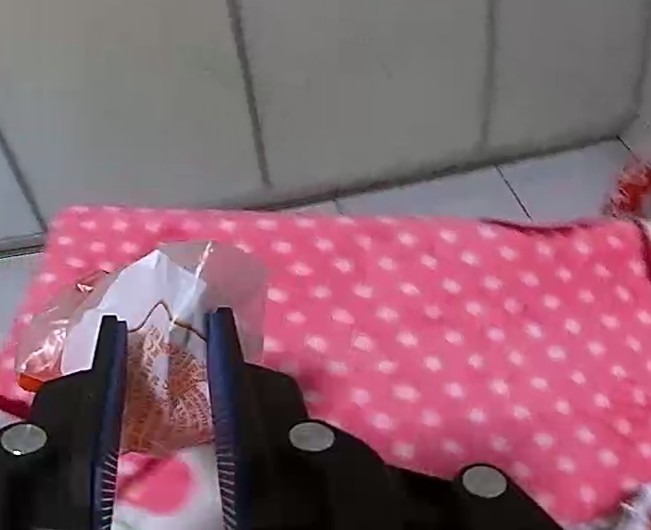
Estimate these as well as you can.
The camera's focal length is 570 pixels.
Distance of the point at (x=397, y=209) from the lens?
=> roughly 1.000 m
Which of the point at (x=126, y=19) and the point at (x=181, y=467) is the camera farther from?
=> the point at (x=126, y=19)
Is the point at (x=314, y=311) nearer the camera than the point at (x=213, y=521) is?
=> no
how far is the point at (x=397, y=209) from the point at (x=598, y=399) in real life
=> roughly 0.776 m
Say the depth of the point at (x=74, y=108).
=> roughly 0.757 m
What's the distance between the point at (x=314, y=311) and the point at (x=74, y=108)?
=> roughly 0.648 m
